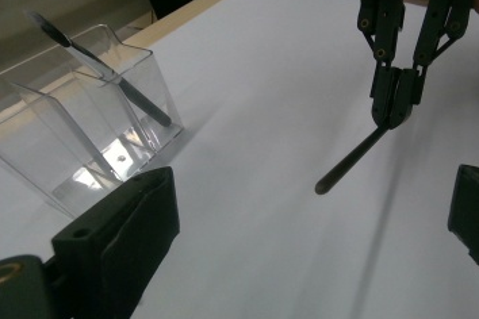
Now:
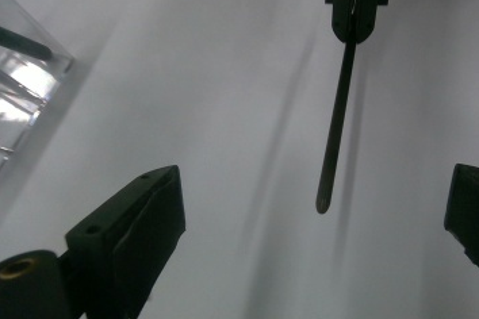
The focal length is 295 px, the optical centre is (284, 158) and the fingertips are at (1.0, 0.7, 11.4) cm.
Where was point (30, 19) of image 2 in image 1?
[168, 96]
